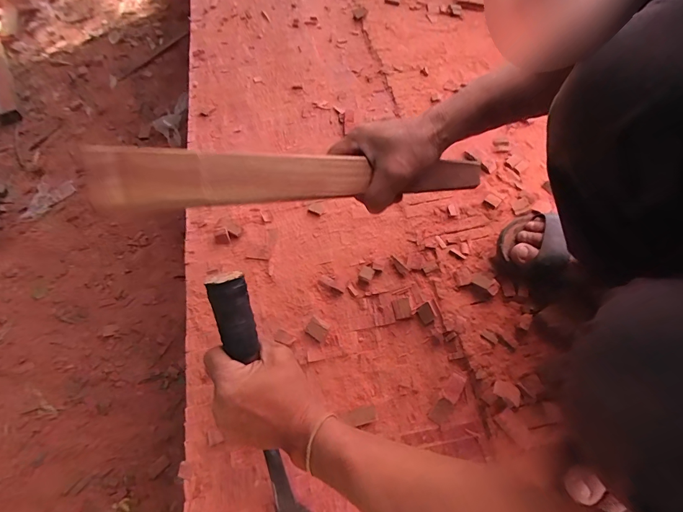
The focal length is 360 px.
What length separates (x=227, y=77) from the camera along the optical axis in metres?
0.73

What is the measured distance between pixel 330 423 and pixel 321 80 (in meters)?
0.66

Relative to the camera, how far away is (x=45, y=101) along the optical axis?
2136 mm

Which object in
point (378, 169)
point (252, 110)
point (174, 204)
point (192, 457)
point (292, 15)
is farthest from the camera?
point (292, 15)

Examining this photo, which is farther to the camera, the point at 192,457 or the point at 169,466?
the point at 169,466

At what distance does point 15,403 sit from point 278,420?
1602 millimetres

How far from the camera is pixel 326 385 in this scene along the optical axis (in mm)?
473

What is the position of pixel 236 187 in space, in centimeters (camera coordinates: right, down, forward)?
(-9.7, -6.3, 32.9)

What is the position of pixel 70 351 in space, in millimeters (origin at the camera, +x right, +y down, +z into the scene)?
(-1085, 384, 1424)

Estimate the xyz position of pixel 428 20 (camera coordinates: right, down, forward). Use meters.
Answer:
(0.193, -0.520, 0.786)

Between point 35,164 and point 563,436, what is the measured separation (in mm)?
2477

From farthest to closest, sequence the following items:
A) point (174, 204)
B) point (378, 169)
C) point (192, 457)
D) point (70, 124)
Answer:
1. point (70, 124)
2. point (192, 457)
3. point (378, 169)
4. point (174, 204)

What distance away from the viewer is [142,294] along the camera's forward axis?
1.53 metres

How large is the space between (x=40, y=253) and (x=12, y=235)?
0.20 metres

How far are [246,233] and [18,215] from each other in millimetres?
1829

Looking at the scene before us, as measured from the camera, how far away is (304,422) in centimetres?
31.0

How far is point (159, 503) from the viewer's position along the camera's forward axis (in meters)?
1.21

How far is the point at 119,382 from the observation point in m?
1.39

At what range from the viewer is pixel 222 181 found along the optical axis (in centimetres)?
32.3

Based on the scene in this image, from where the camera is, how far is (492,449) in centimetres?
43.7

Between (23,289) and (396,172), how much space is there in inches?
73.72

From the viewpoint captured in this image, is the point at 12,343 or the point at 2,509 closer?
the point at 2,509

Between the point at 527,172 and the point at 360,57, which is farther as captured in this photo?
the point at 360,57
